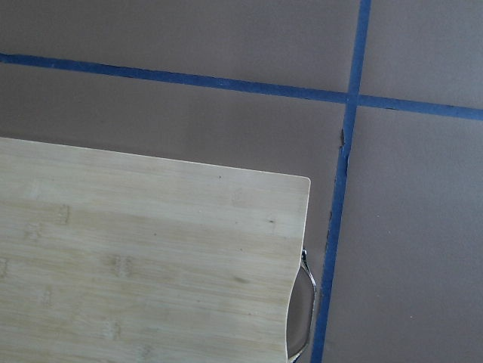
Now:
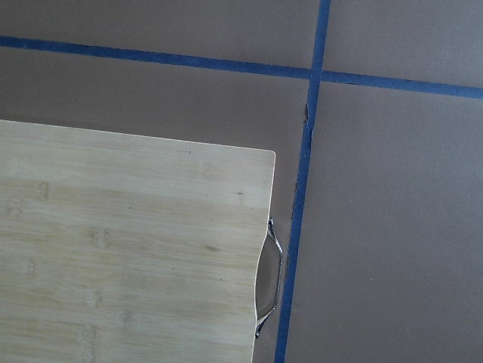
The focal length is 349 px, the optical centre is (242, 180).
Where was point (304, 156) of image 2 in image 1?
[339, 183]
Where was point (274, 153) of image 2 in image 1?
[309, 179]
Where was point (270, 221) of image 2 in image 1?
[304, 253]
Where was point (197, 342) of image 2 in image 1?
out of view
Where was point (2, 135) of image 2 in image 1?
[25, 155]
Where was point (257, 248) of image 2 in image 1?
[289, 281]
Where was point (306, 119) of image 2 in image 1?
[342, 144]
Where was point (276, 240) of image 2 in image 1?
[310, 273]
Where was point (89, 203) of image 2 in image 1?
[112, 229]
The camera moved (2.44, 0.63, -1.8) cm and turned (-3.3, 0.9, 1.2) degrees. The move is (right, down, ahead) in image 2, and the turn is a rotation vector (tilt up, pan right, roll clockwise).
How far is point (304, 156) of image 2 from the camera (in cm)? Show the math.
Match in image 1: (339, 183)
Lens distortion: small
Corrected for the turn = (339, 183) rotated by (3.3, -0.9, -1.2) degrees = (333, 161)
Disparity in x = 333 - 304 = 29 px
Pixels from centre = 333 - 242 = 91 px
Depth = (focal length * move right - pixels from centre * move ahead) / disparity = (349 * 2.44 - 91 * (-1.8)) / 29 = (851.56 - (-163.8)) / 29 = 1015.36 / 29 = 35.0 cm
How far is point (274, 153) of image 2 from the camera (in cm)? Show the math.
Match in image 1: (309, 179)
Lens distortion: small
Corrected for the turn = (309, 179) rotated by (3.3, -0.9, -1.2) degrees = (303, 158)
Disparity in x = 303 - 274 = 29 px
Pixels from centre = 303 - 242 = 61 px
Depth = (focal length * move right - pixels from centre * move ahead) / disparity = (349 * 2.44 - 61 * (-1.8)) / 29 = (851.56 - (-109.8)) / 29 = 961.36 / 29 = 33.2 cm
